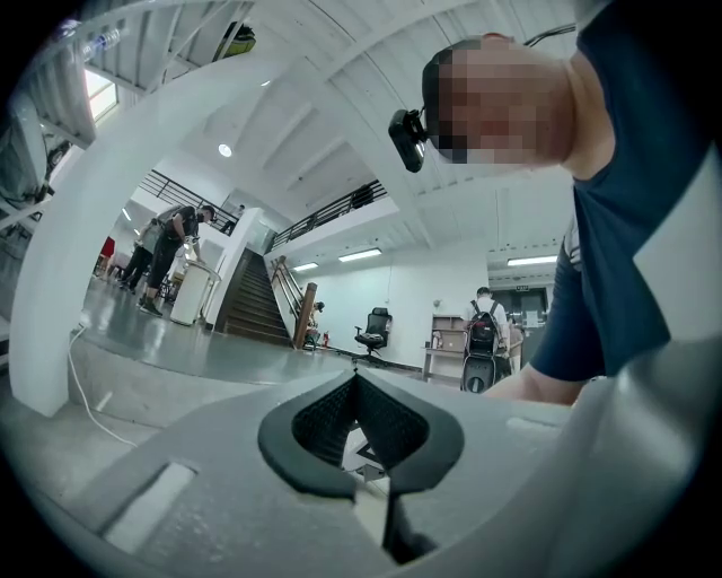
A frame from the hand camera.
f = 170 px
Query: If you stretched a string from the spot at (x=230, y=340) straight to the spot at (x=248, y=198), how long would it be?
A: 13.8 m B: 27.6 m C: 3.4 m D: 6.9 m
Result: D
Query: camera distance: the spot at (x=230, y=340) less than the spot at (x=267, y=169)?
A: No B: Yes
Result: B
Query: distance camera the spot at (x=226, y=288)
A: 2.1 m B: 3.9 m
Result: A
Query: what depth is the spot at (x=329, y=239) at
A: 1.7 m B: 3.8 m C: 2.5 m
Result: B
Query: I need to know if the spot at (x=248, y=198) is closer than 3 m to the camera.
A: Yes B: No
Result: B
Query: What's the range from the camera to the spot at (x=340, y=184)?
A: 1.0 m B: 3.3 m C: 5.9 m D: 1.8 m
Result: C
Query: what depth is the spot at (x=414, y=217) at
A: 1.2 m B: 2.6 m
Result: B
